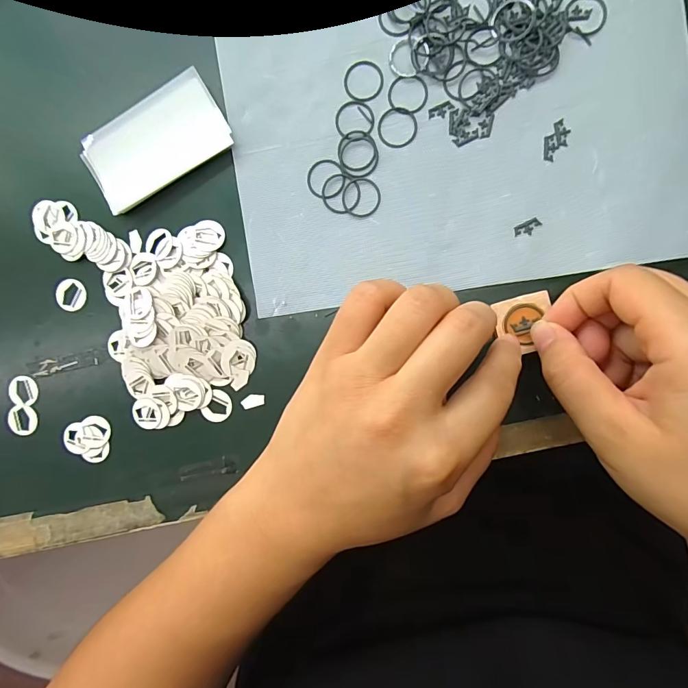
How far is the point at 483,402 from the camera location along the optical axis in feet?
0.503

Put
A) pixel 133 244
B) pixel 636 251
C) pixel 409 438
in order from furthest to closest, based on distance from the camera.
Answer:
pixel 133 244 > pixel 636 251 > pixel 409 438

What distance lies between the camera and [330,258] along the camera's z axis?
0.719 feet

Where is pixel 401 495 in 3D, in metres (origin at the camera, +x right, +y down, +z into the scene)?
(0.021, 0.055, 0.146)

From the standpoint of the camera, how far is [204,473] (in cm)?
23.1

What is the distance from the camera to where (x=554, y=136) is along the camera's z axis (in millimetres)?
205

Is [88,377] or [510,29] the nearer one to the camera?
[510,29]

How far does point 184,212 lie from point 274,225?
5.2 cm

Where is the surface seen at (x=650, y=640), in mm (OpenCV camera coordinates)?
(150, 145, 196)

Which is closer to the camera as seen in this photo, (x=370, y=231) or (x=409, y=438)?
(x=409, y=438)

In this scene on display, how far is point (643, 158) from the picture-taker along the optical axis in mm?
200

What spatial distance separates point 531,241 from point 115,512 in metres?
0.277

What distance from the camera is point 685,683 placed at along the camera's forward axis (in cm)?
18.0

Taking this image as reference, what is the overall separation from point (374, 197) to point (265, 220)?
0.061 meters

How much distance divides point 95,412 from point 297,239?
0.155 m

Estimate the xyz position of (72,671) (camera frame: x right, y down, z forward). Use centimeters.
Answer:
(-14.1, 17.0, 20.8)

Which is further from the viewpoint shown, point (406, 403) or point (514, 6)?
point (514, 6)

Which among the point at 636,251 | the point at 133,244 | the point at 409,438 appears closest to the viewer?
the point at 409,438

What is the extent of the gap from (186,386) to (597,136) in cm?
25.2

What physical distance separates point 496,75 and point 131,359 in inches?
9.71

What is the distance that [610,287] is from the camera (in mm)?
172

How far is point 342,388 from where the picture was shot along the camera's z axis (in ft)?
0.521

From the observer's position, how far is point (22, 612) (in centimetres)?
66.5
